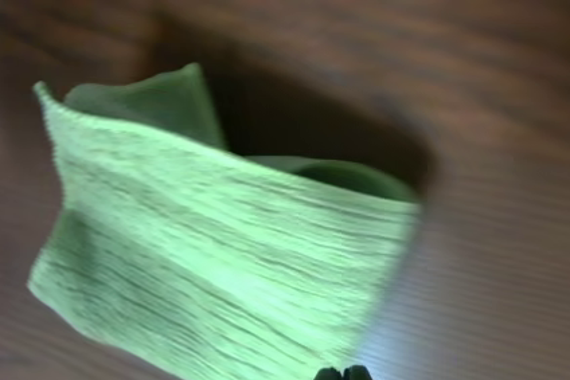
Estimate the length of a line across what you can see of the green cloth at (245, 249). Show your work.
True size ≈ 15.0 cm
Edges: (55, 160), (371, 309)
Size in the image = √((371 − 55)² + (309 − 160)²) = 349 px
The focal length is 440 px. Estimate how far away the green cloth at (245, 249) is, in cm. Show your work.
Distance = focal length × true size / size in the image = 440 × 15.0 / 349 = 18.9 cm
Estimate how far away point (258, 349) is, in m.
0.195
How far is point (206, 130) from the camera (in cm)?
18.5
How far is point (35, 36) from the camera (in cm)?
22.4
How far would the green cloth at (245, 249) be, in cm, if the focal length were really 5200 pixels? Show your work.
Distance = focal length × true size / size in the image = 5200 × 15.0 / 349 = 223.5 cm
